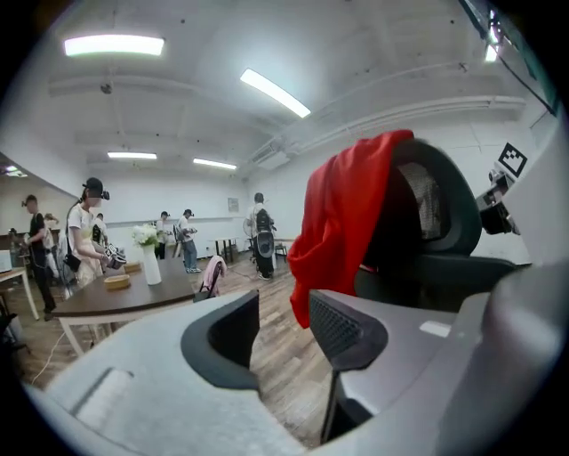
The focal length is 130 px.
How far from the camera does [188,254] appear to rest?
10.365 feet

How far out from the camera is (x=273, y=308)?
1.60 m

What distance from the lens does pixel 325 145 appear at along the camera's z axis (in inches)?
122.63

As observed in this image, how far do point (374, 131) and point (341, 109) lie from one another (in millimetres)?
894

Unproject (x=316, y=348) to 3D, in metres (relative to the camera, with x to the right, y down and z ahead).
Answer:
(0.294, 1.084, 0.923)

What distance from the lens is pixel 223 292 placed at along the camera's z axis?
205.0 centimetres

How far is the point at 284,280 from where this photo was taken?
96.19 inches

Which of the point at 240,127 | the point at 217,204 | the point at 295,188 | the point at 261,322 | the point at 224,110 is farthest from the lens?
the point at 217,204

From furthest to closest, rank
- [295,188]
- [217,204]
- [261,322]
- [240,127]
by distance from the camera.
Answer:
1. [217,204]
2. [295,188]
3. [240,127]
4. [261,322]

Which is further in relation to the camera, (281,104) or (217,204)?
(217,204)

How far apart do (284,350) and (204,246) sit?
4620mm

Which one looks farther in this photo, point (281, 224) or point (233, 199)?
point (233, 199)

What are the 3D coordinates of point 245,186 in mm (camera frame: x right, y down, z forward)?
(-1703, -1775, 5801)

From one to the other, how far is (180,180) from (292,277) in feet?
15.58

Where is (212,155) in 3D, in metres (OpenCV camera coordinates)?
(-2.317, -2.286, 3.761)

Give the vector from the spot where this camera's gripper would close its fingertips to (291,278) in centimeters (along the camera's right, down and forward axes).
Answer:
(13.9, 97.6, 242.5)

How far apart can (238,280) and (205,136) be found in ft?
12.45

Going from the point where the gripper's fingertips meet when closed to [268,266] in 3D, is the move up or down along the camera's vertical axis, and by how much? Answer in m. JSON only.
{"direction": "down", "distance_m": 0.779}

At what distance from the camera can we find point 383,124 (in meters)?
1.83

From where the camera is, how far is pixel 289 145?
3.22 metres

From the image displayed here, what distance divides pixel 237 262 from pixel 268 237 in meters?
2.06

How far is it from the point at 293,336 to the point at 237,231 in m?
4.92

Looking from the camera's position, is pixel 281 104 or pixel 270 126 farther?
pixel 270 126

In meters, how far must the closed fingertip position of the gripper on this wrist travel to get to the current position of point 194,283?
3.12

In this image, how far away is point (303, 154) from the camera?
11.901 ft

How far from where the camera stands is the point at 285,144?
3313 mm

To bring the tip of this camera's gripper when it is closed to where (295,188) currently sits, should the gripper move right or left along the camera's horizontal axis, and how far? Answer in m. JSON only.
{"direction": "right", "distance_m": 0.348}
